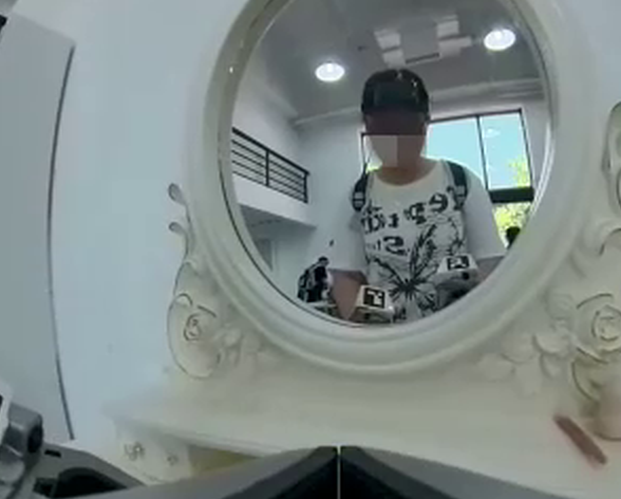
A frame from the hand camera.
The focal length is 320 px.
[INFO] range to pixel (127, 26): 73.5 centimetres
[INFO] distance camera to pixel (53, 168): 89.5 centimetres
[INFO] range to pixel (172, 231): 52.0 centimetres
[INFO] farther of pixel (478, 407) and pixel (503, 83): Pixel (503, 83)
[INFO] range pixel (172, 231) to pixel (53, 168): 75.1 centimetres
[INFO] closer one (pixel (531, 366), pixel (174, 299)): Pixel (531, 366)
